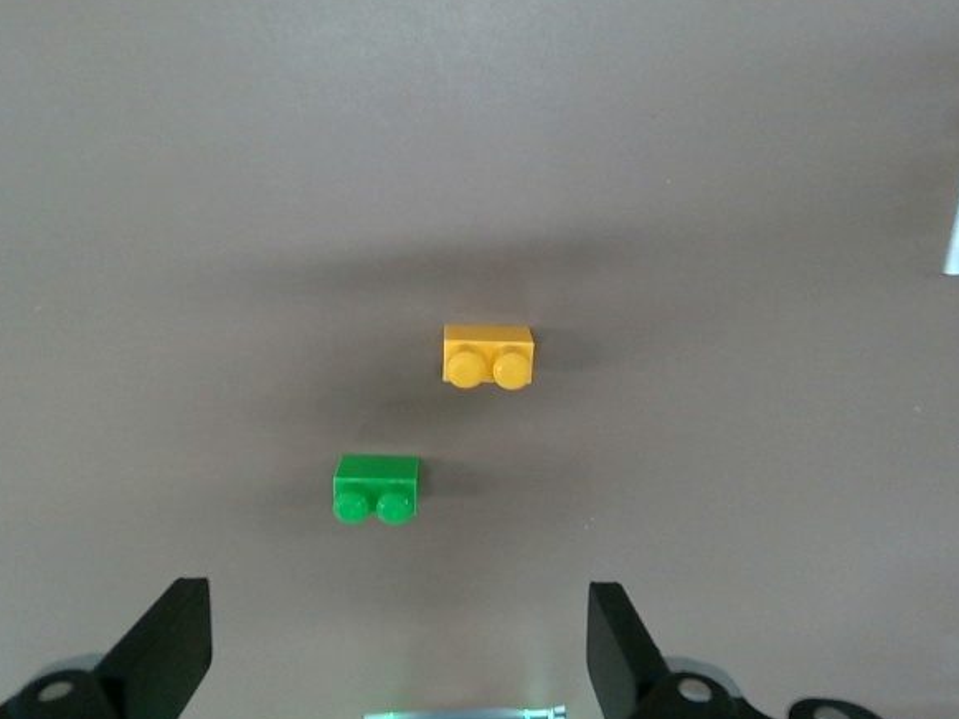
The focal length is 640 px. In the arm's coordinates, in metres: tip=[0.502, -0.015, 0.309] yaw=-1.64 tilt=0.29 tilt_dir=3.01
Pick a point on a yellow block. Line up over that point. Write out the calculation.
Yellow block: at (489, 353)
Where the gripper would land: (435, 275)
Error right in the image ≈ 0.038 m
Error up in the image ≈ -0.046 m
Image right, in the arm's axes = (cos(yaw), sin(yaw)) = (cos(-1.64), sin(-1.64)) = (-0.069, -0.998)
Image up, in the arm's axes = (-sin(yaw), cos(yaw)) = (0.998, -0.069)
Move = error right * image right + error up * image up = 0.038 * (-0.069, -0.998) + (-0.046) * (0.998, -0.069) = (-0.049, -0.035) m
Goal = tip + move = (0.502, -0.015) + (-0.049, -0.035) = (0.453, -0.050) m
Length of the move = sqrt((-0.049)^2 + (-0.035)^2) = 0.060 m
Already lined up (within 0.02 m)? 0.060 >= 0.02, so no
